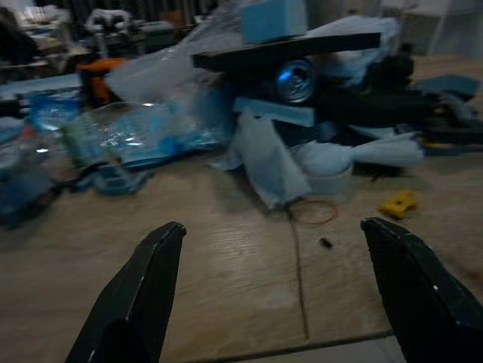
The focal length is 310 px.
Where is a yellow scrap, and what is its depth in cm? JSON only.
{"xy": [398, 203], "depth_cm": 32.6}
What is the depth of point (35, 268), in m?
0.277
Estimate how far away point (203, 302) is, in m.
0.245
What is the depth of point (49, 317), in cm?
23.8
